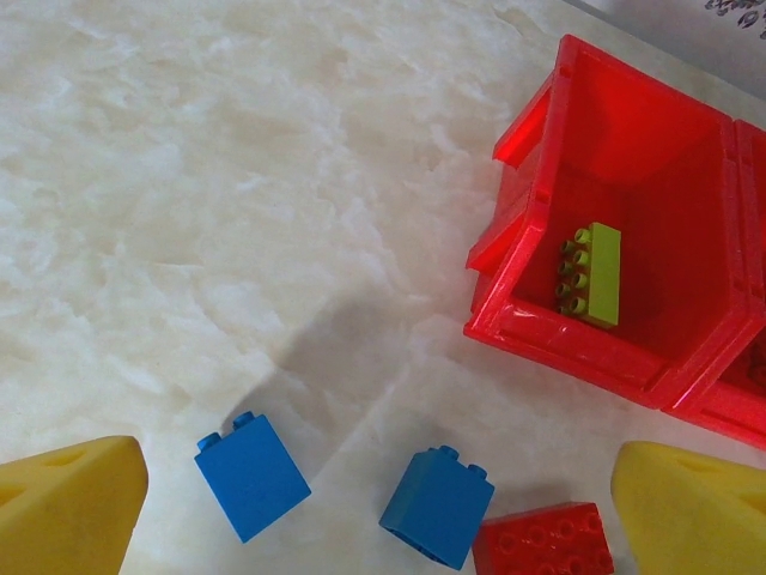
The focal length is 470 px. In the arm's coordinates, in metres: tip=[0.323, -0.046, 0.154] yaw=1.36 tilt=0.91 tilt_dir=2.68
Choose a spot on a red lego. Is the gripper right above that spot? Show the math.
Red lego: pixel (545, 542)
Where the gripper would land: (294, 481)
Error right in the image ≈ 0.120 m
Error up in the image ≈ -0.024 m
Image right, in the arm's axes = (cos(yaw), sin(yaw)) = (cos(1.36), sin(1.36)) = (0.209, 0.978)
Image up, in the arm's axes = (-sin(yaw), cos(yaw)) = (-0.978, 0.209)
Move = error right × image right + error up × image up = 0.120 × (0.209, 0.978) + (-0.024) × (-0.978, 0.209) = (0.049, 0.112) m
Target = tip + move = (0.323, -0.046) + (0.049, 0.112) = (0.372, 0.066) m
Length of the move = √(0.049² + 0.112²) = 0.122 m
Lined up (within 0.02 m)? 0.122 ≥ 0.02, so no
